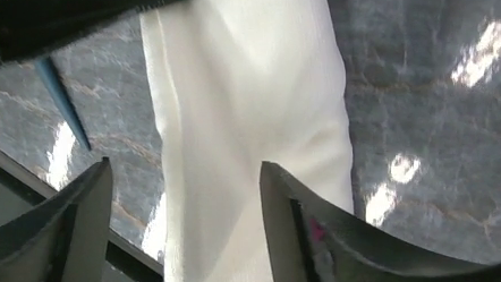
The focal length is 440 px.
Query: Would a 0.024 metres advance of the TCP along its approach vector fall short of the cloth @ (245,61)? True or false?
Result: True.
Query: I need to line up with the cloth. How far sideways in metres?
Result: right 0.023
